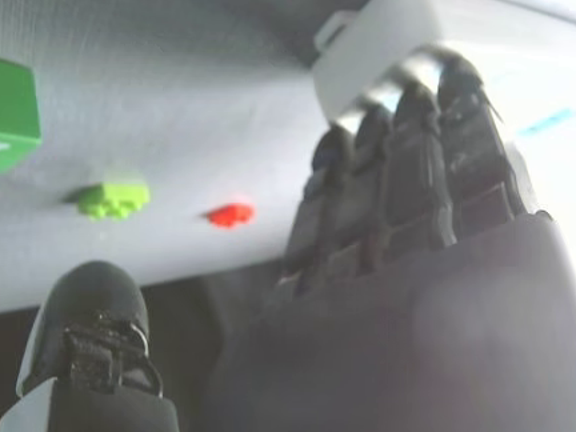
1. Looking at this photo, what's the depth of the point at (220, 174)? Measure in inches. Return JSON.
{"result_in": 15.7}
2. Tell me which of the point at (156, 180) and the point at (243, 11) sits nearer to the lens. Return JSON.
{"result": "point at (243, 11)"}
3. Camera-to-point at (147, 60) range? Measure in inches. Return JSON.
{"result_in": 8.6}
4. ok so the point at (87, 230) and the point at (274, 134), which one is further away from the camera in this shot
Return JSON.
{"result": "point at (87, 230)"}
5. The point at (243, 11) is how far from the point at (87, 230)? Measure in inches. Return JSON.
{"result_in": 12.8}
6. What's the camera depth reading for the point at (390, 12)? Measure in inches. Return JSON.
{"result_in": 7.5}
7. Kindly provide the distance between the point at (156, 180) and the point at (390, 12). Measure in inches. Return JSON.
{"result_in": 9.8}
